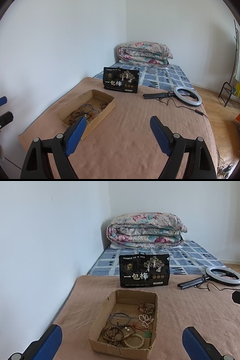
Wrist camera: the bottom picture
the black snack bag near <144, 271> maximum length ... 0.233 meters
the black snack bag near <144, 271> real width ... 0.149 meters
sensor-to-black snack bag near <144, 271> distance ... 0.654 meters
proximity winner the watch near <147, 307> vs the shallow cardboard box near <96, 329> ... the shallow cardboard box
